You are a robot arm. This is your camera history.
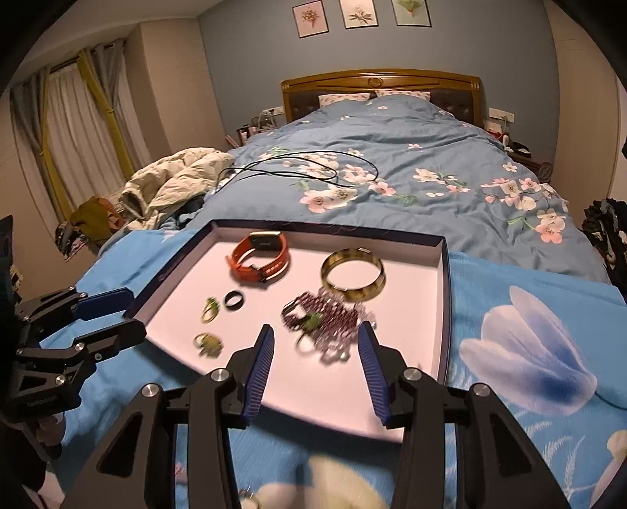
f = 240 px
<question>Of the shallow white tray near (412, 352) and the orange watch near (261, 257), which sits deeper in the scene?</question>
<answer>The orange watch</answer>
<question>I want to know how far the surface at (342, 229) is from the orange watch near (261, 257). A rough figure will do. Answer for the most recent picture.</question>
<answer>About 101 mm</answer>
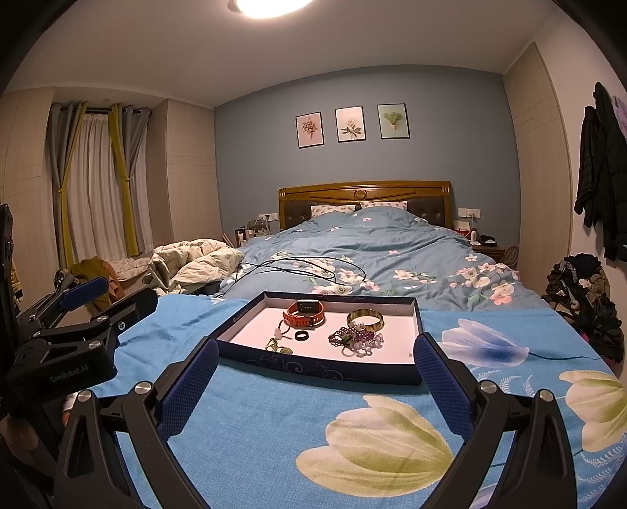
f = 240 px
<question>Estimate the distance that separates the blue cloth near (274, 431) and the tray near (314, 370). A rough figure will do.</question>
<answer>About 94 mm</answer>
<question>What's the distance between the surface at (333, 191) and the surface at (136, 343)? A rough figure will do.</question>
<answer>About 2304 mm</answer>
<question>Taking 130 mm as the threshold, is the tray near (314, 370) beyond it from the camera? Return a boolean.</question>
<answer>True</answer>
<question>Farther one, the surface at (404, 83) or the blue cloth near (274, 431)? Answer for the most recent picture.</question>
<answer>The surface at (404, 83)</answer>
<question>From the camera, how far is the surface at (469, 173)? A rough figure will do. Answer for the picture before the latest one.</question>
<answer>About 649 mm</answer>
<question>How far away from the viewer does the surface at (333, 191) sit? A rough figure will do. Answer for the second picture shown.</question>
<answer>About 2375 mm</answer>
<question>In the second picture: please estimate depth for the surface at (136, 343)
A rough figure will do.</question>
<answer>About 344 mm</answer>
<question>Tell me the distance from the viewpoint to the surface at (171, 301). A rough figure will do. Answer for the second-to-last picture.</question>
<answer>About 252 mm</answer>
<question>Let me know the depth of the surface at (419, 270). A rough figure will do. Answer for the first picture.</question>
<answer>About 225 mm</answer>
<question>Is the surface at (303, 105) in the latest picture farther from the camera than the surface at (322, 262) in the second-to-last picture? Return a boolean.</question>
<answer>True</answer>
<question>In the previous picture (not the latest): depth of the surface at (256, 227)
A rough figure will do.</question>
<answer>About 294 mm</answer>
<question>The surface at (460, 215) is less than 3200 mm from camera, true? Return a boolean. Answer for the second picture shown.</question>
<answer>True</answer>
